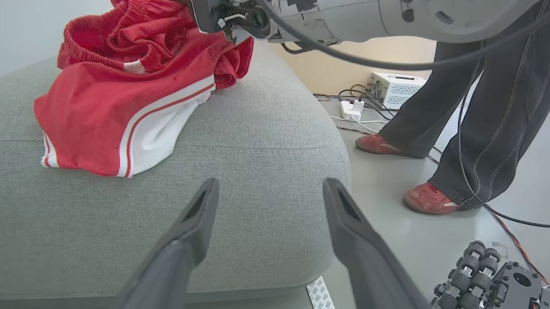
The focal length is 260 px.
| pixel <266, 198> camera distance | 32.8 centimetres |
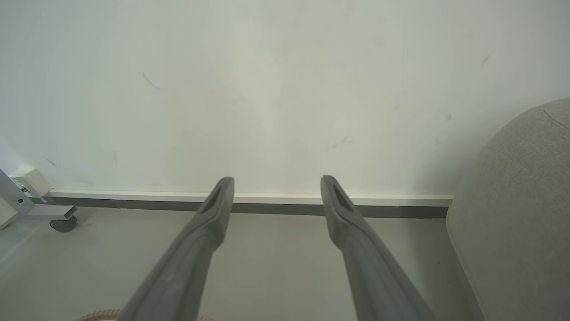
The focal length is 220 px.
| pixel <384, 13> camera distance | 31.2 centimetres |
